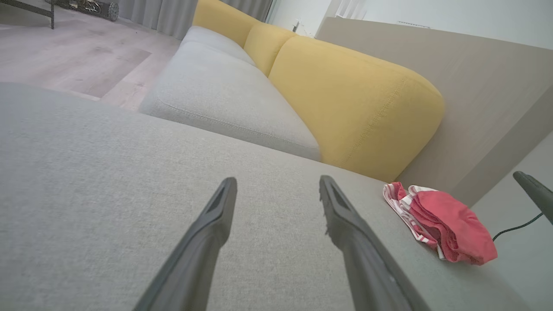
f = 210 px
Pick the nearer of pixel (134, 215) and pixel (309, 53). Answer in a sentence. Pixel (134, 215) sits closer.
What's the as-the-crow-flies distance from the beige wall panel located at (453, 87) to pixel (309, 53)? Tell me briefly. ~0.648 m
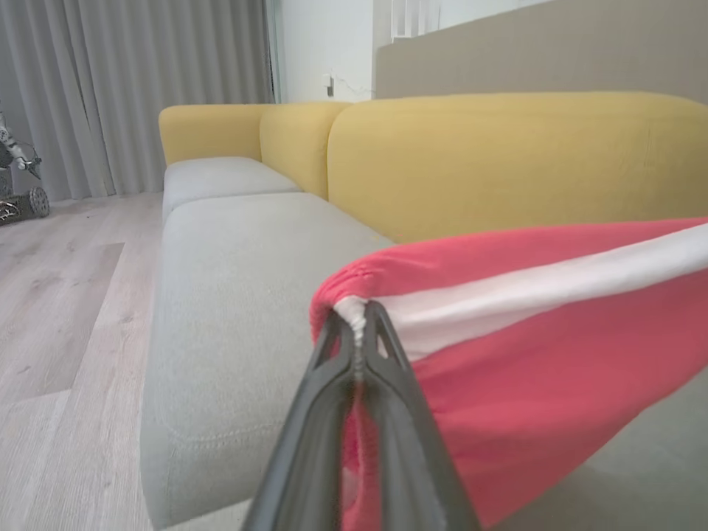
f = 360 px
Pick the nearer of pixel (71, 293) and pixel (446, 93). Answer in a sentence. Pixel (446, 93) sits closer.
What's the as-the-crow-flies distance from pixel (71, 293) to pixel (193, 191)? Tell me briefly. ~0.627 m
